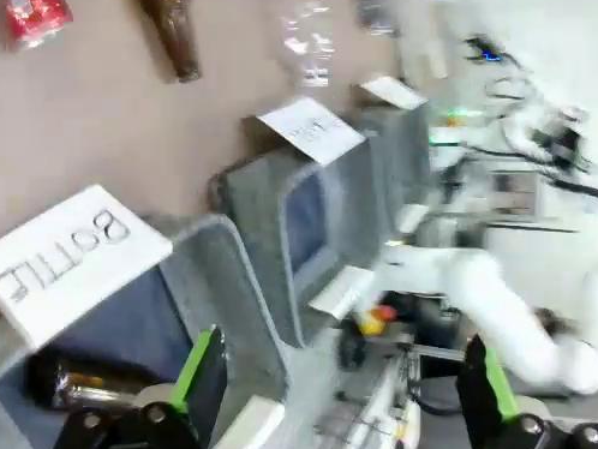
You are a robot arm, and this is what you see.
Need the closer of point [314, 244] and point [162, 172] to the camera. Looks like point [162, 172].
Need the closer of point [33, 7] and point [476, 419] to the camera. Looks like point [476, 419].
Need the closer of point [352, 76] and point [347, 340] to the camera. Looks like point [352, 76].
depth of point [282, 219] Point [282, 219] sits about 0.45 metres away.
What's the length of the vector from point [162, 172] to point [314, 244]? roughly 0.33 metres
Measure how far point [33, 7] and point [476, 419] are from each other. Approximately 0.35 metres.
